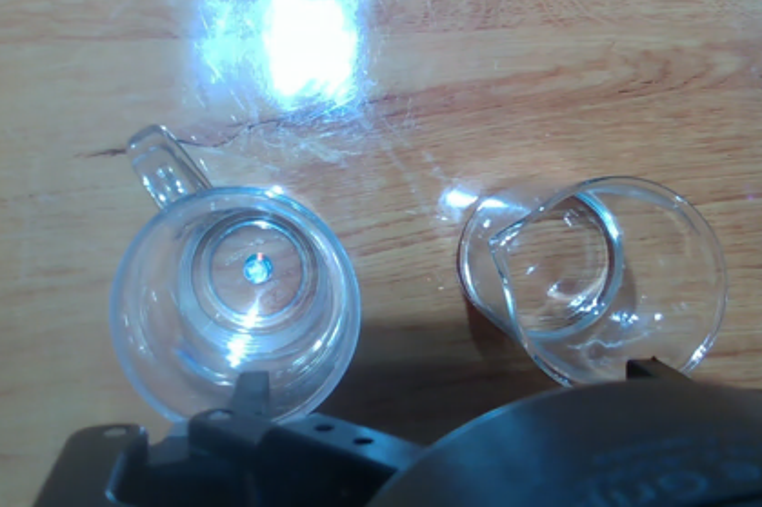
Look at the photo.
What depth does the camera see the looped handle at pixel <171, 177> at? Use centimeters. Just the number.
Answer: 42.5
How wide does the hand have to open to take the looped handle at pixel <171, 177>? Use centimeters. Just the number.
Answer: 2.7
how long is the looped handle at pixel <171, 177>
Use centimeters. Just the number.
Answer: 4.1
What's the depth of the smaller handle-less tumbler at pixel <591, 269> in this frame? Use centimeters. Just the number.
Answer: 42.4
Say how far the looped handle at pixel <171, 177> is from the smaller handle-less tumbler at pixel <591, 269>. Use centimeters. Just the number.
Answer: 22.2
